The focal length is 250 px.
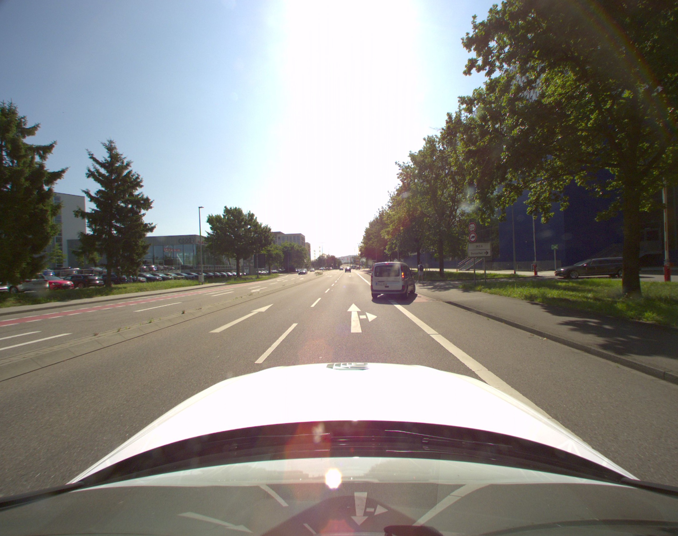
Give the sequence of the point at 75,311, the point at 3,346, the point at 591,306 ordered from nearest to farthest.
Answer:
the point at 3,346, the point at 591,306, the point at 75,311

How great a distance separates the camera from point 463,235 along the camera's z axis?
33.1m

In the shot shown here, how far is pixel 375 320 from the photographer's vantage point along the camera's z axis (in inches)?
287

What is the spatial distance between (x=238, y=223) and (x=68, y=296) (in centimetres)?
2981

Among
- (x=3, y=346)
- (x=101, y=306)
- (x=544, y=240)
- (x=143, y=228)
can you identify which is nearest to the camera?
(x=3, y=346)

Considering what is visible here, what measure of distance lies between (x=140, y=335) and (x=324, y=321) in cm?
438

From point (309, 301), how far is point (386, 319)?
17.6 ft

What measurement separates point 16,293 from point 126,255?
8228mm

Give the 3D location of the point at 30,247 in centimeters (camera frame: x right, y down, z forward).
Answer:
(-1993, -117, 1616)

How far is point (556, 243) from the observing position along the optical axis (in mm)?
28325

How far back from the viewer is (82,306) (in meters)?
14.7

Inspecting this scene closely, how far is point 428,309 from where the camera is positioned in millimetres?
8829

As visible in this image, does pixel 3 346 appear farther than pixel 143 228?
No

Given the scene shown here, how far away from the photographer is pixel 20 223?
1523cm

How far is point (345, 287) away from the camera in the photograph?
1983cm

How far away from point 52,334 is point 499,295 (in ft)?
48.7

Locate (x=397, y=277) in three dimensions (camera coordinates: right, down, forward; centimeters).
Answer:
(251, 50, 1174)

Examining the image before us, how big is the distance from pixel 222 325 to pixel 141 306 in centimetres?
849

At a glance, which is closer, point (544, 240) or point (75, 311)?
point (75, 311)

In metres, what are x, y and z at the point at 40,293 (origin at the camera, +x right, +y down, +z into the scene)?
(-21.19, 1.87, 17.73)

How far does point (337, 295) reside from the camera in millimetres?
14018

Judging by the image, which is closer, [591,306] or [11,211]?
[591,306]

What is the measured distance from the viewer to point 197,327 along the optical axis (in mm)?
6700
